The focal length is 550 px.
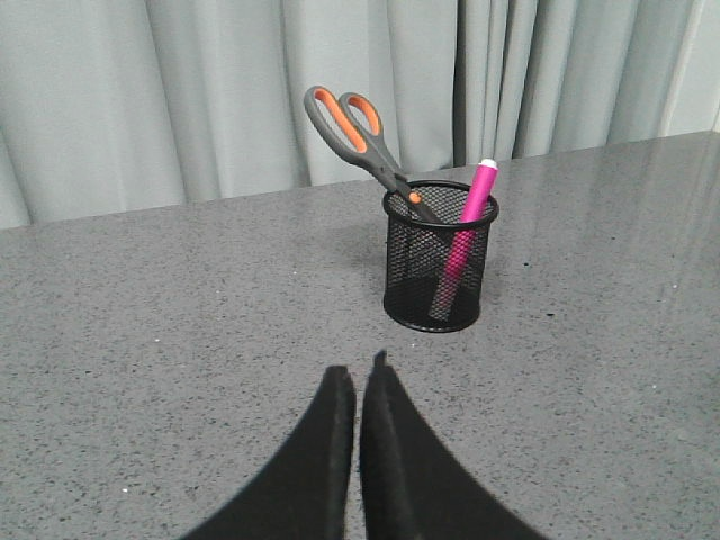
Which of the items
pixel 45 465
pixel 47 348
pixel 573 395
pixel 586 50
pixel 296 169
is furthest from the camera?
pixel 586 50

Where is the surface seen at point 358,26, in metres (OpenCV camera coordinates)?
(-0.003, -0.246, 0.618)

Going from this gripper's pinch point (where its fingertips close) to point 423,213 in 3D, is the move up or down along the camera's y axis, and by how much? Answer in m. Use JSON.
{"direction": "up", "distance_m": 0.060}

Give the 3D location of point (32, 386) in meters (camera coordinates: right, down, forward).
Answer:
(-0.222, 0.094, 0.378)

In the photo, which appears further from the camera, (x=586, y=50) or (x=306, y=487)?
(x=586, y=50)

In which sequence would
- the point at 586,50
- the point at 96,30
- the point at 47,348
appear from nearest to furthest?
the point at 47,348 < the point at 96,30 < the point at 586,50

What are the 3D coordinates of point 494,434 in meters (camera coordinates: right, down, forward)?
(0.083, 0.116, 0.347)

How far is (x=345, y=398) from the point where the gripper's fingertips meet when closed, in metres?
0.02

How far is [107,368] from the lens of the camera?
1.297 ft

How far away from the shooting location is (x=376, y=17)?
0.63 metres

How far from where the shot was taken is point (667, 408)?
369mm

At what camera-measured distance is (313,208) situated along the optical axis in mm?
640

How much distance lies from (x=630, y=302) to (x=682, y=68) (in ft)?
1.97

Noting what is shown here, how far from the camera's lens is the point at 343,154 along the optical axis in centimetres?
42.0

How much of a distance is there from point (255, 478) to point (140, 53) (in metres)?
0.55

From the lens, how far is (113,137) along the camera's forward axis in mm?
563

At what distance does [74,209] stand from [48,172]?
0.150 ft

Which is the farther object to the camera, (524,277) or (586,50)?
(586,50)

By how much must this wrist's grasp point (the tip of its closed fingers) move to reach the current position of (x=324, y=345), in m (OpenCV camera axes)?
(-0.027, 0.041, 0.304)

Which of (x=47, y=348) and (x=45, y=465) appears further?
(x=47, y=348)

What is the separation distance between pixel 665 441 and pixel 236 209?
46.6 cm

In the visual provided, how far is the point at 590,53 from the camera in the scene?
817 millimetres

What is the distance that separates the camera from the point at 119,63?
1.738 feet

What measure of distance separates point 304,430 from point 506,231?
54.9 centimetres

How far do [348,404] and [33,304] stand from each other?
1.500ft

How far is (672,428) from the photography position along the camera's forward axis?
0.35m

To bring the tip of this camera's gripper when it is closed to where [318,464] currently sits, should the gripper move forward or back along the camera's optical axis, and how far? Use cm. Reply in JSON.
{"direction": "back", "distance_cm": 4.0}
